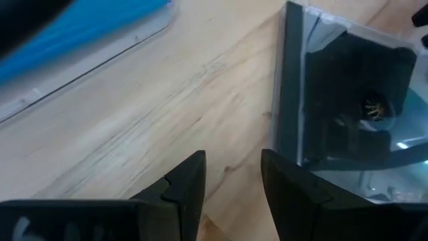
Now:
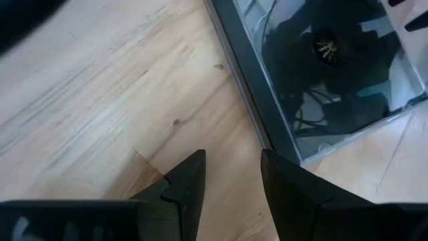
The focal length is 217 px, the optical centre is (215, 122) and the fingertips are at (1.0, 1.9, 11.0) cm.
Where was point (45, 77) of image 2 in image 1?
[113, 122]
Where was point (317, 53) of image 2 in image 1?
[363, 110]
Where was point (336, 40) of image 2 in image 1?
[385, 104]
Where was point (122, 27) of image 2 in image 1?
[180, 77]
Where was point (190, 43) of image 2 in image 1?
[241, 91]
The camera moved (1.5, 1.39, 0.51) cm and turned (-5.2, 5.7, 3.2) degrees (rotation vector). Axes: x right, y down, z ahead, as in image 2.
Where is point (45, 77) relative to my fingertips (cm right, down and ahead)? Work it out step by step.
In image 1: (113, 122)
Lens distortion: small
Corrected for the turn = (113, 122) rotated by (5.2, -5.7, -3.2) degrees = (84, 108)
Parallax in x = 84 − 45 = 39 px
Pixels from centre = 84 − 215 = -131 px
Depth = (focal length × move right − pixels from centre × move ahead) / parallax = (217 × 1.5 − (-131) × 0.51) / 39 = (325.5 − (-66.81)) / 39 = 392.31 / 39 = 10.1 cm
Right of the camera = (x − centre x) × depth / focal length = (45 − 215) × 10.1 / 217 = -7.9 cm
Down from the camera = (y − centre y) × depth / focal length = (77 − 122) × 10.1 / 217 = -2.1 cm
Offset = (right, down, depth) − fingertips = (-7.9, -2.1, 10.1) − (1.0, 1.9, 11.0) = (-8.9, -4.0, -0.9) cm
Between the fingers? no
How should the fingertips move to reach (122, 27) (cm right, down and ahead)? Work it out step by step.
In image 1: (180, 77)
Lens distortion: small
Corrected for the turn = (180, 77) rotated by (5.2, -5.7, -3.2) degrees = (153, 58)
Parallax in x = 153 − 122 = 31 px
Pixels from centre = 153 − 215 = -62 px
Depth = (focal length × move right − pixels from centre × move ahead) / parallax = (217 × 1.5 − (-62) × 0.51) / 31 = (325.5 − (-31.62)) / 31 = 357.12 / 31 = 11.5 cm
Right of the camera = (x − centre x) × depth / focal length = (122 − 215) × 11.5 / 217 = -4.9 cm
Down from the camera = (y − centre y) × depth / focal length = (27 − 122) × 11.5 / 217 = -5.0 cm
Offset = (right, down, depth) − fingertips = (-4.9, -5.0, 11.5) − (1.0, 1.9, 11.0) = (-5.9, -6.9, 0.5) cm
Between the fingers? no
